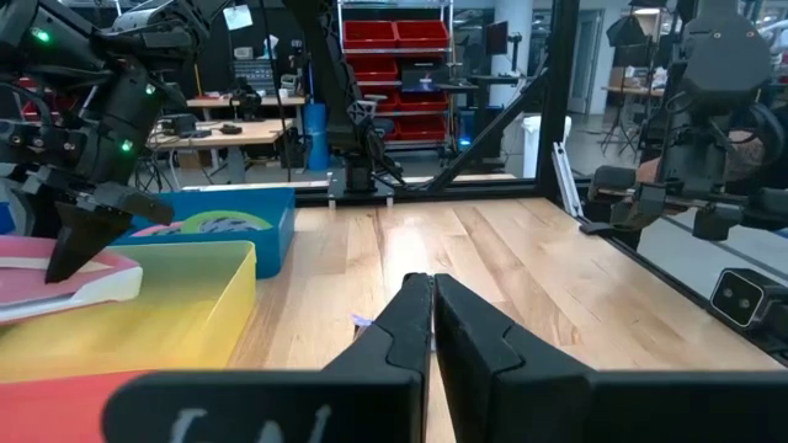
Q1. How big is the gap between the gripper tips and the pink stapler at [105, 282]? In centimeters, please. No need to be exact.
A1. About 40 cm.

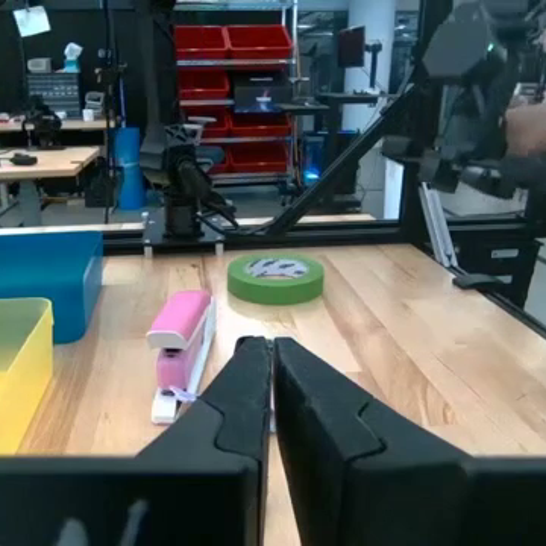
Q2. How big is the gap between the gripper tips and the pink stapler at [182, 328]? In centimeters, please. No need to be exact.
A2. About 24 cm.

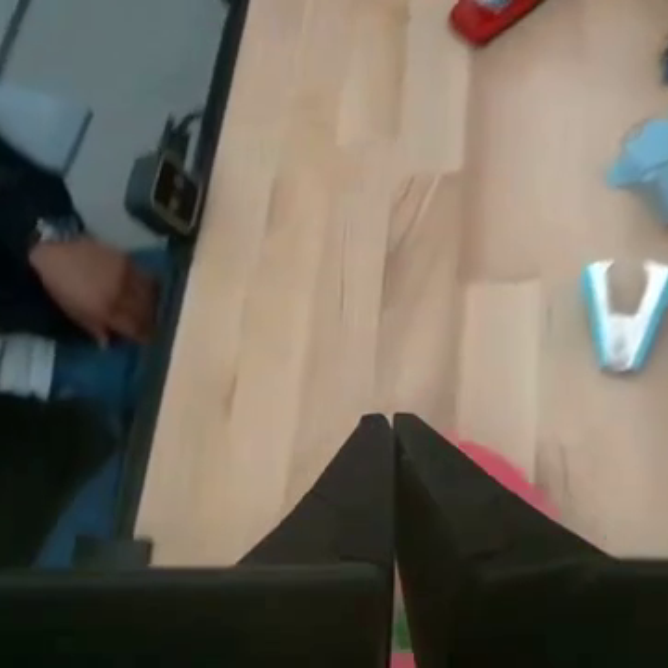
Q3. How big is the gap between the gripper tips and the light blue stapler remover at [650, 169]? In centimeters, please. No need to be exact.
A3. About 26 cm.

